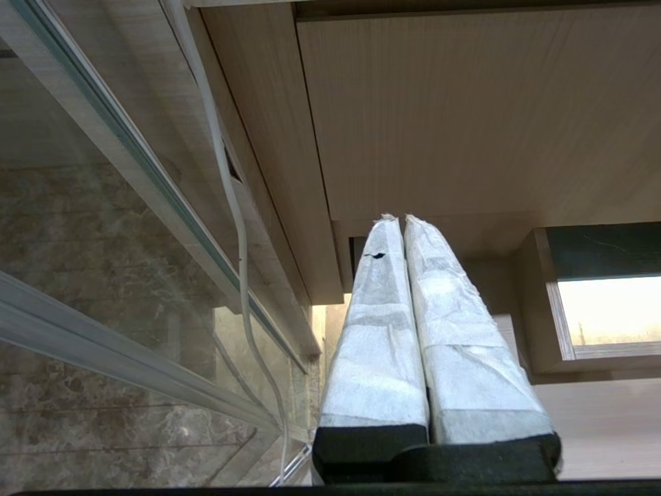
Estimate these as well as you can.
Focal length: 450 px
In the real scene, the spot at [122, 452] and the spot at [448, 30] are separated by 31.1 inches, point to point.
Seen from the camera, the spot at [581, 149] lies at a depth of 15.2 inches.
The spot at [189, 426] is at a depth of 30.3 inches.
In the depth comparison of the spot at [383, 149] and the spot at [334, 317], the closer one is the spot at [383, 149].
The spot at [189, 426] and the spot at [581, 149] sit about 28.3 inches from each other.
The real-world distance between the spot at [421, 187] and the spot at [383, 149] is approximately 2.9 inches.
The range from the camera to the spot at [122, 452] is 29.7 inches.
